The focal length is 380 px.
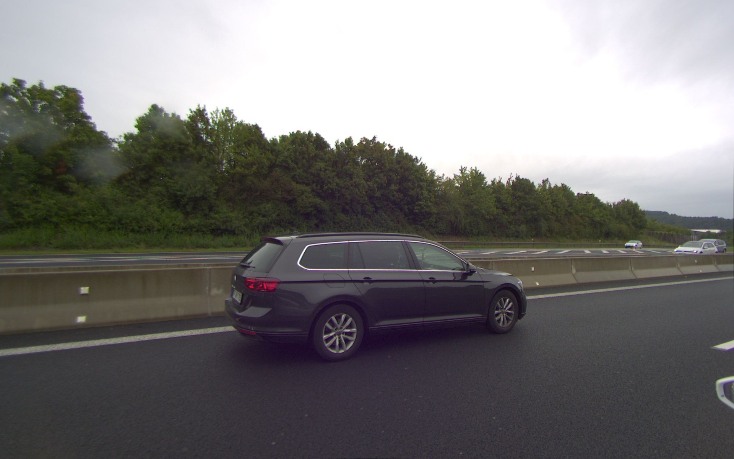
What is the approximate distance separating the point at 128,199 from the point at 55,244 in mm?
6439

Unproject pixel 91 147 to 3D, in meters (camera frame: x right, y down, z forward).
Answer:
(-22.82, -6.66, 30.93)

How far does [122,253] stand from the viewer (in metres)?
21.1

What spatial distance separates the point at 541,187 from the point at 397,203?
128 ft

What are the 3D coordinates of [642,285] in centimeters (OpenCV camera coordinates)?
(794, 150, 1097)

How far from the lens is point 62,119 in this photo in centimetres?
3030

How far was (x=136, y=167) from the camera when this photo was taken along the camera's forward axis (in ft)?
108

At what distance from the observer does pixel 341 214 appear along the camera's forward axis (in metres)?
41.5

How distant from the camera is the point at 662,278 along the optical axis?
42.2ft

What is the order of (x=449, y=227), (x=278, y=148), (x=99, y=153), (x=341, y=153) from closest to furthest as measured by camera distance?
(x=99, y=153), (x=278, y=148), (x=341, y=153), (x=449, y=227)

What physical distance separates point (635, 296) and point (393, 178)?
3879cm

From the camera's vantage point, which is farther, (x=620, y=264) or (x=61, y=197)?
(x=61, y=197)

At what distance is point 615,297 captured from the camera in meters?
8.97

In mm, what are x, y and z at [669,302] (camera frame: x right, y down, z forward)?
(6642, 1501, 8343)

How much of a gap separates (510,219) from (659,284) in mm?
52409

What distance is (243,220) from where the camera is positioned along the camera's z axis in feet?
116

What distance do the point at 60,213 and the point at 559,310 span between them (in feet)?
111

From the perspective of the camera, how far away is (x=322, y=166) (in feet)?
131

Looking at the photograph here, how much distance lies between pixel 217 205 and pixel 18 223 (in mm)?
13364

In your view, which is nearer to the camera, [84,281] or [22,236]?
[84,281]

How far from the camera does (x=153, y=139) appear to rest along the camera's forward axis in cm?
3282

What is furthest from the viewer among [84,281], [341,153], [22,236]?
[341,153]

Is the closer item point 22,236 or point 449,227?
point 22,236
